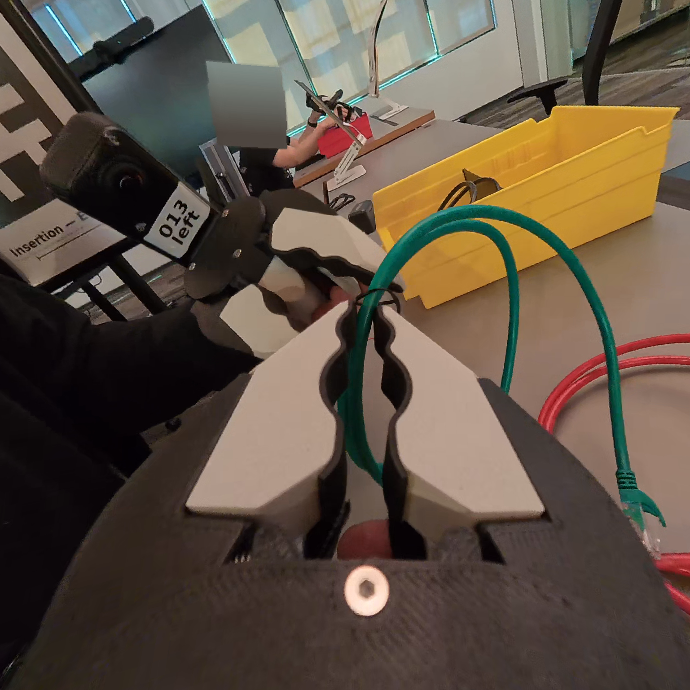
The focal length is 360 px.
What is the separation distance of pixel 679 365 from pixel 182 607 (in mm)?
318

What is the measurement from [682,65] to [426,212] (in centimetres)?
395.2

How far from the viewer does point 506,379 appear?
0.791 ft

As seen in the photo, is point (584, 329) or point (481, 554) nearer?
point (481, 554)

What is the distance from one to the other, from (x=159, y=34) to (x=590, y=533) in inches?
162.48

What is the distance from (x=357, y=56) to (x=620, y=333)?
5.156 metres

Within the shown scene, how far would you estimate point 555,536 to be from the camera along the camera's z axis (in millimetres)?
59

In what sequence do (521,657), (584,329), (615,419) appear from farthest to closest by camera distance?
(584,329) > (615,419) > (521,657)

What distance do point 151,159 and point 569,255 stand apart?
8.69 inches

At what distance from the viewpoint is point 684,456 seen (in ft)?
0.650

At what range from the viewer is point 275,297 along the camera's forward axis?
0.199 metres

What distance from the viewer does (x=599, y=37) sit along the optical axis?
41.76 inches

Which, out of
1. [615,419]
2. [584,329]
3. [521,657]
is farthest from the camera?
[584,329]

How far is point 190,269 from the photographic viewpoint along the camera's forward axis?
0.775 feet

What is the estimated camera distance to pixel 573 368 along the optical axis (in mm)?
276

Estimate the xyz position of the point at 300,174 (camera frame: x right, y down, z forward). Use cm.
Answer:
(-23.0, -90.1, 191.1)

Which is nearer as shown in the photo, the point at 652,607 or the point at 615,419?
the point at 652,607

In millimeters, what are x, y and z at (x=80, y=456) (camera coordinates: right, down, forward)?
(-231, 97, 333)

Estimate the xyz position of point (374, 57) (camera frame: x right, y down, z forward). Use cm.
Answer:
(17.1, -161.6, 200.9)

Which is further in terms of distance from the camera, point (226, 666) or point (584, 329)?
point (584, 329)

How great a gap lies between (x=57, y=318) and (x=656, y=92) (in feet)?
12.645

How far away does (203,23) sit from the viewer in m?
2.945

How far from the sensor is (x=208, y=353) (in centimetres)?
34.3
